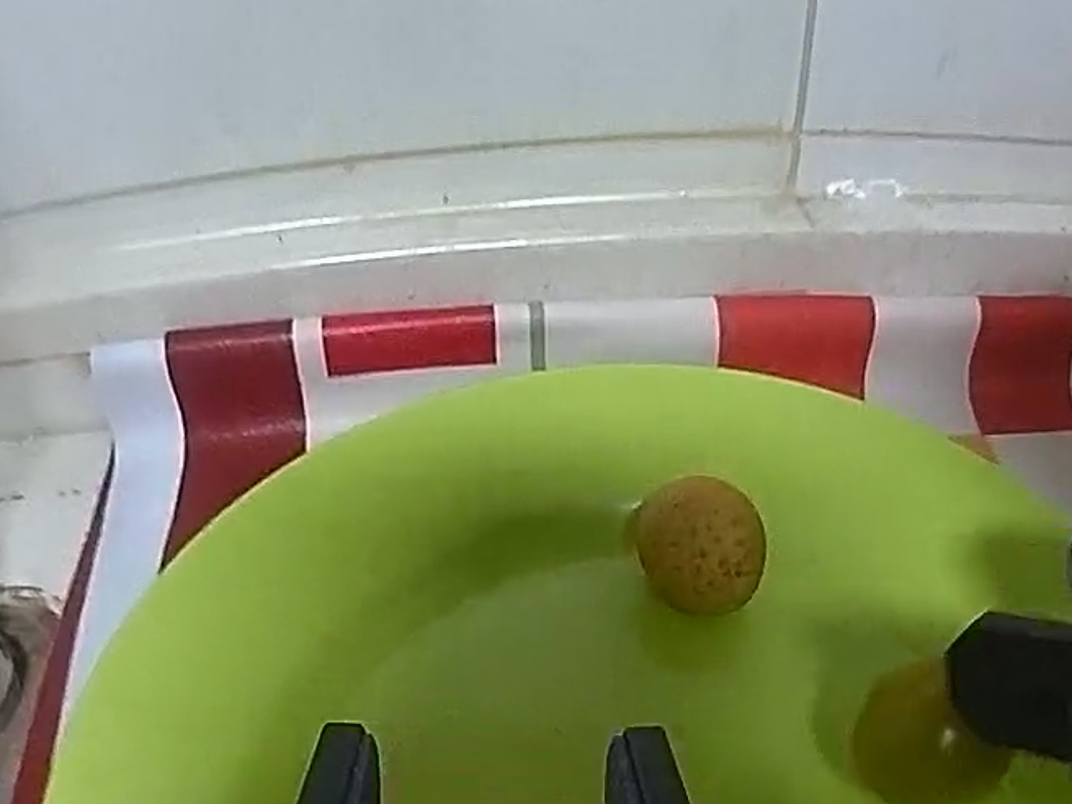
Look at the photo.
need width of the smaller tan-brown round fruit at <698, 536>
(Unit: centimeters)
2.5 centimetres, roughly.
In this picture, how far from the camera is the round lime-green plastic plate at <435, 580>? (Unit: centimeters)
Depth: 20.5 centimetres.
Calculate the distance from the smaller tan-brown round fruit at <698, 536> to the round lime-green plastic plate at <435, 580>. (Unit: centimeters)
Just about 5.4 centimetres.
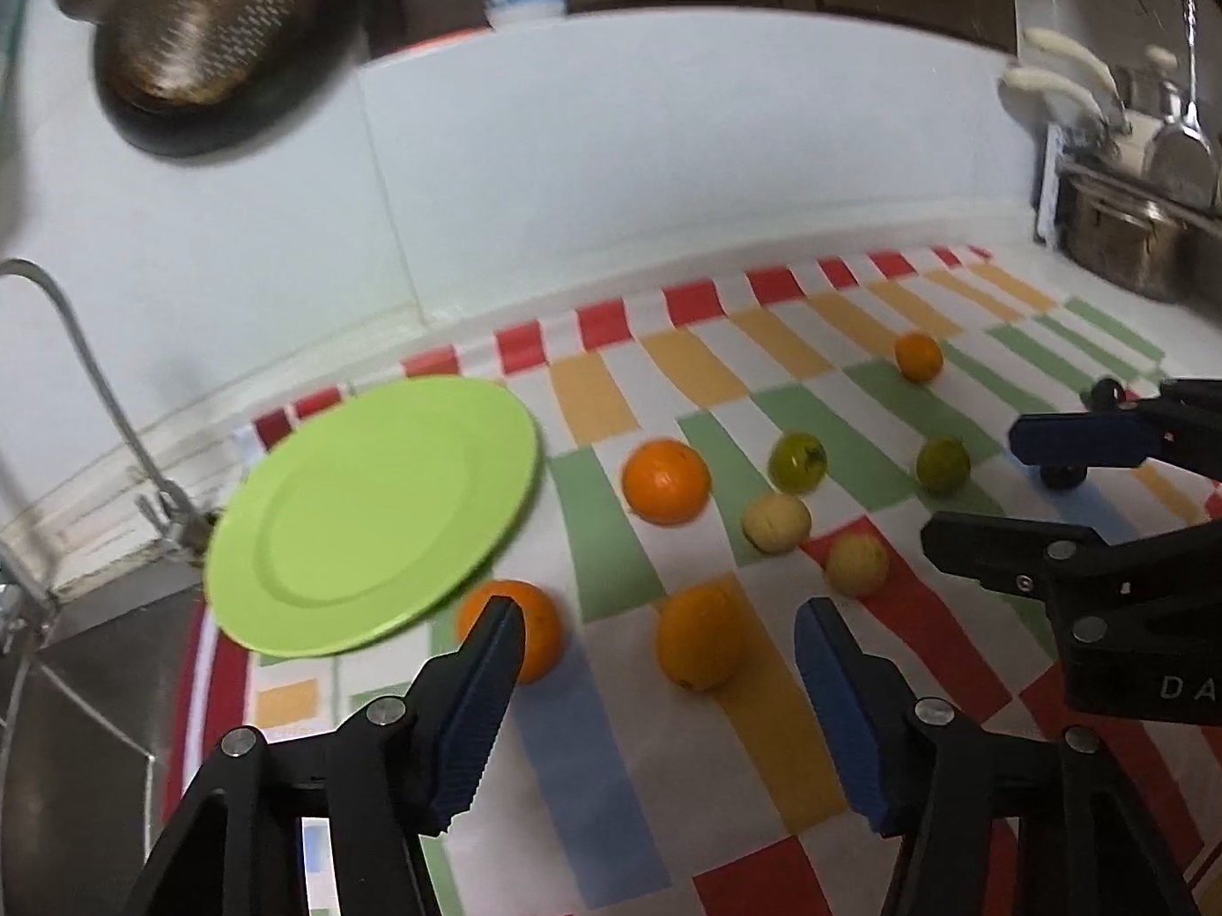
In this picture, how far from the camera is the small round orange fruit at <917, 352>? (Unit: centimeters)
Depth: 30.5 centimetres.
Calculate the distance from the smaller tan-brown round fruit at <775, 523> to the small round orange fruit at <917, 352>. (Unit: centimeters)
Just about 17.0 centimetres.
